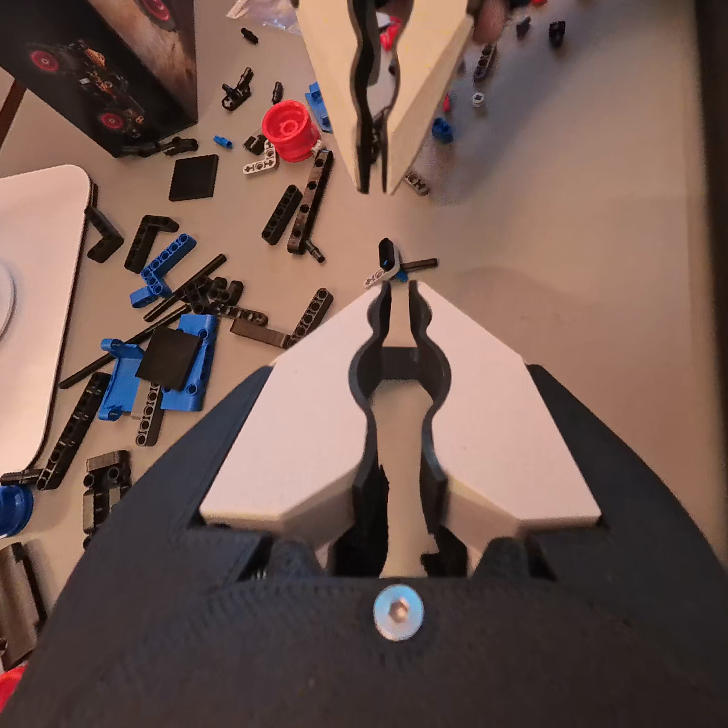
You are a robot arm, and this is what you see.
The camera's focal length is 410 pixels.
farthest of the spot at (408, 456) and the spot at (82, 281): the spot at (82, 281)
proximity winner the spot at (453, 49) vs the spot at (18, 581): the spot at (453, 49)
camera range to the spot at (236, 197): 269 mm
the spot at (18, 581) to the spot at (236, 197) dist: 247 mm
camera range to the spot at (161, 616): 58 mm
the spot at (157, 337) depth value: 250 mm
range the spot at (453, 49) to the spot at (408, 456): 171 mm
